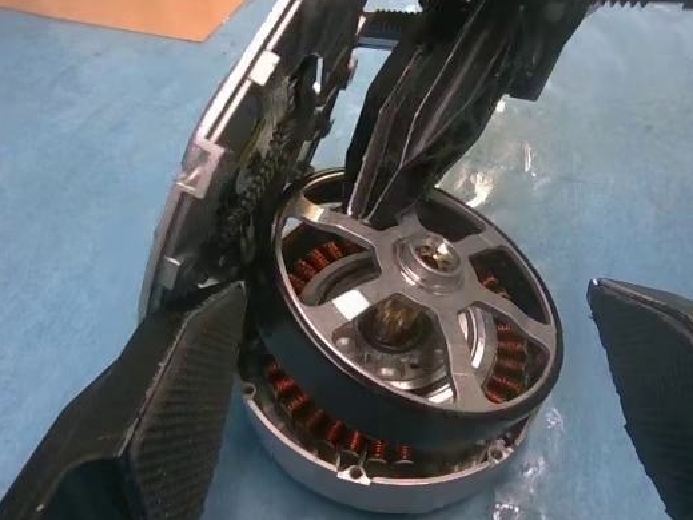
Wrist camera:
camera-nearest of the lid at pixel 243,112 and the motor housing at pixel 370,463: The lid.
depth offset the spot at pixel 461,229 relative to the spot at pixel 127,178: -7.6 cm.
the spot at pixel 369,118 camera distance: 13.7 cm.
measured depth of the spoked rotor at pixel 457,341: 12.0 cm.
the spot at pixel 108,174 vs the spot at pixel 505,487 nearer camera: The spot at pixel 505,487.
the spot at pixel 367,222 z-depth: 13.2 cm.
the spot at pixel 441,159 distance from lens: 13.6 cm.
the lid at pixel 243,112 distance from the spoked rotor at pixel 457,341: 6.8 cm.
